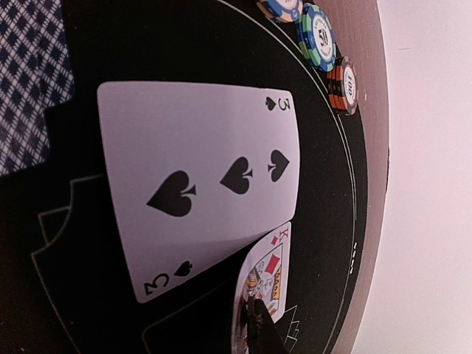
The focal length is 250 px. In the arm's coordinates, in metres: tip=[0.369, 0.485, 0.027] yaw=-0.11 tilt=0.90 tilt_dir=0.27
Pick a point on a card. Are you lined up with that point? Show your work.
Card: at (202, 156)
Spot straight below the gripper: (233, 304)
Error right in the picture ≈ -0.014 m
Error up in the picture ≈ 0.062 m
Picture right, in the arm's axes = (cos(yaw), sin(yaw)) = (cos(-0.11), sin(-0.11)) = (0.994, -0.110)
Picture up, in the arm's axes = (-sin(yaw), cos(yaw)) = (0.110, 0.994)
Move = error right · picture right + error up · picture up = -0.014 · (0.994, -0.110) + 0.062 · (0.110, 0.994) = (-0.007, 0.063) m
New position = tip + move = (0.369, 0.485) + (-0.007, 0.063) = (0.362, 0.548) m
Distance to move = √((-0.007)² + 0.063²) = 0.063 m
Lined up (within 0.02 m)? 0.063 ≥ 0.02, so no
